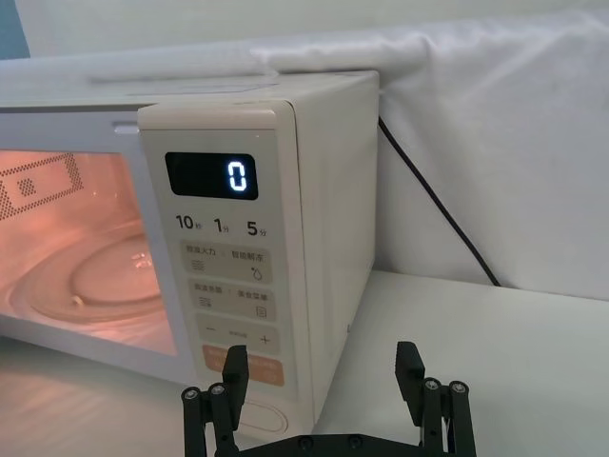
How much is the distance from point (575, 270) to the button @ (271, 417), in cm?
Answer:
Looks like 38 cm.
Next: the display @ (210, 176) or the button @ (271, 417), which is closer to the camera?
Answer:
the display
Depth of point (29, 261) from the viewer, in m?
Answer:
Close to 0.47 m.
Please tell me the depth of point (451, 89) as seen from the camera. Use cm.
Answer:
That's 39 cm.
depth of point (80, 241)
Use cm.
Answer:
Looks like 52 cm.
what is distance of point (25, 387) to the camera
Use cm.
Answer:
36 cm or so.
